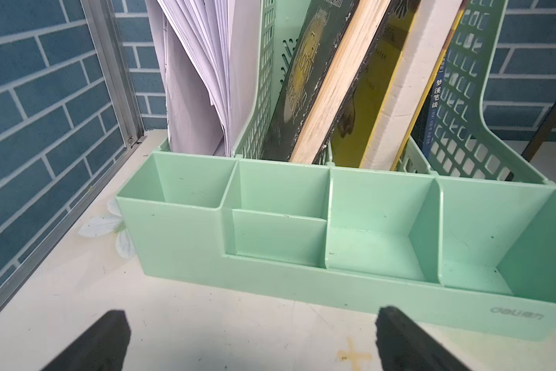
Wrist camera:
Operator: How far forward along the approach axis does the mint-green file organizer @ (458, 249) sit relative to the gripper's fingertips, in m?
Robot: 0.116m
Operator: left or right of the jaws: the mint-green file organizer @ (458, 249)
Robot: right
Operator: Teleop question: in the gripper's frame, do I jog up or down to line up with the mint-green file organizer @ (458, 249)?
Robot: down
